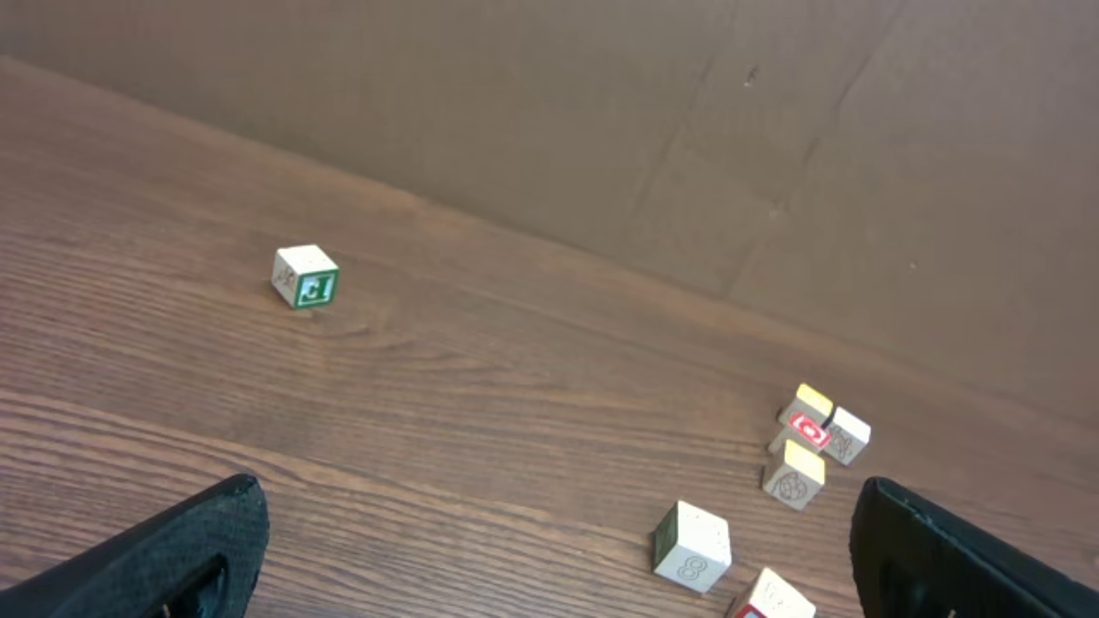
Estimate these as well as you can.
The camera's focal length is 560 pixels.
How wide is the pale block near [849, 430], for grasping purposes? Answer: About 3.2 cm, judging by the image.
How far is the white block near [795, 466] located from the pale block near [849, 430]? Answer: That's roughly 10.4 cm.
